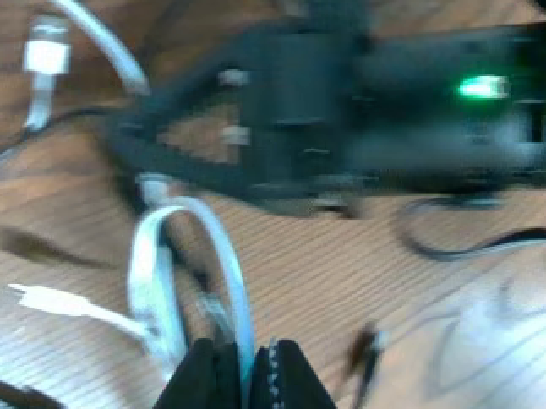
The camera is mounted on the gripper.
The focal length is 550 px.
what depth is the point at column 379, row 328 at Answer: 368 millimeters
Along the viewing direction, how far away is the point at column 372, row 136? Answer: 176 millimeters
What depth does the camera see the point at column 87, row 112 at? Answer: 257 millimeters
